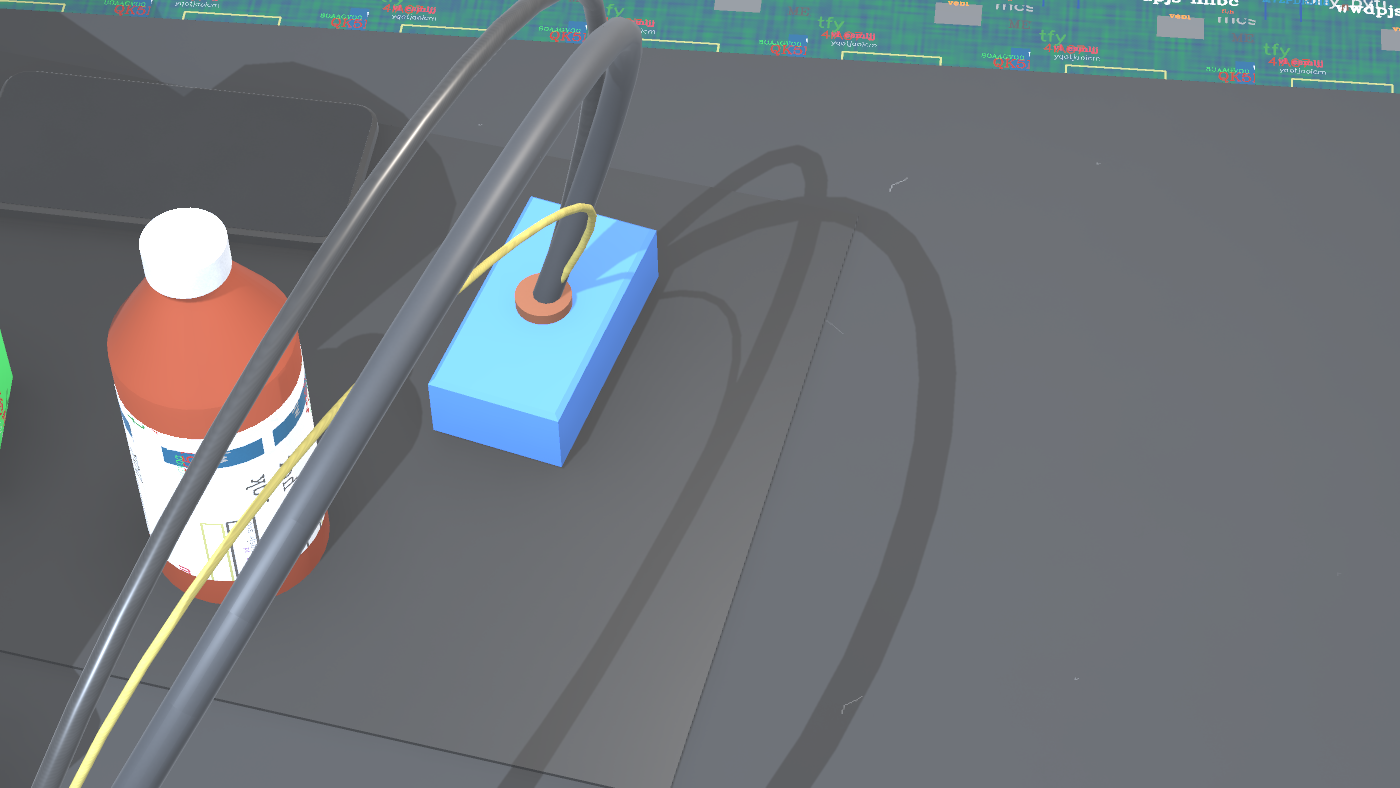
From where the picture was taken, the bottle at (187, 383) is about 1.2m away.
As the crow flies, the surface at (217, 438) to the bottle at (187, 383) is 0.2m.
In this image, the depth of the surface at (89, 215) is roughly 1.4m.
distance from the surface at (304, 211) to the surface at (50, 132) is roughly 0.1m
